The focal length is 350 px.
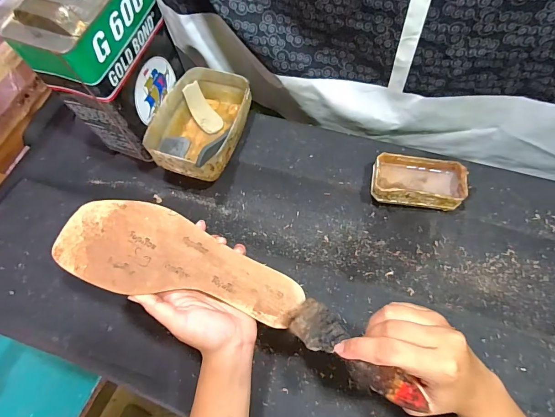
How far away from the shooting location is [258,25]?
2.121ft

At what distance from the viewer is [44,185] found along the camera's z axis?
22.90 inches

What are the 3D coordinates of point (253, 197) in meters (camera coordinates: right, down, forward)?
(-0.041, -0.018, 0.579)

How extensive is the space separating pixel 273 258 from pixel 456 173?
295mm

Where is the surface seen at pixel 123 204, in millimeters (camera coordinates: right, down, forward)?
(-151, -4, 338)

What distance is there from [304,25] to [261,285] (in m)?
0.500

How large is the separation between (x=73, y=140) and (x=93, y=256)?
0.396 m

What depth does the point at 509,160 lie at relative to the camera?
78.0 centimetres

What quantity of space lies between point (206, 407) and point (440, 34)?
0.609m

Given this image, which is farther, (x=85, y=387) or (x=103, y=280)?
(x=85, y=387)

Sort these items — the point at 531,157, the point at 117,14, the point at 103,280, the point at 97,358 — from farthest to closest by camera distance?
the point at 531,157
the point at 97,358
the point at 117,14
the point at 103,280

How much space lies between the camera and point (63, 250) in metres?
0.321

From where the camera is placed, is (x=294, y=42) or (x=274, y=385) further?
(x=294, y=42)

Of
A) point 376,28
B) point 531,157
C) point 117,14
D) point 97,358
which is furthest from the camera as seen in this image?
point 531,157

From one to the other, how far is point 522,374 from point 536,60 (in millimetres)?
489

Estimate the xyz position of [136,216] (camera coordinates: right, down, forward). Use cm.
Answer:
(-13.8, 0.7, 33.7)

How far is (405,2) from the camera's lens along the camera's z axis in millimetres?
525

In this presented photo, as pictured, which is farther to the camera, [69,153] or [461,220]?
[69,153]

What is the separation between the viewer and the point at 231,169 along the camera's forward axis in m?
0.580

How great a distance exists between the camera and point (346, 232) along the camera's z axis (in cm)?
54.0

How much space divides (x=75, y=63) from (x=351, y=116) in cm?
53.7

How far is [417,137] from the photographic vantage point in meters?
0.799

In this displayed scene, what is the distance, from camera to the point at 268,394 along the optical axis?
427 millimetres
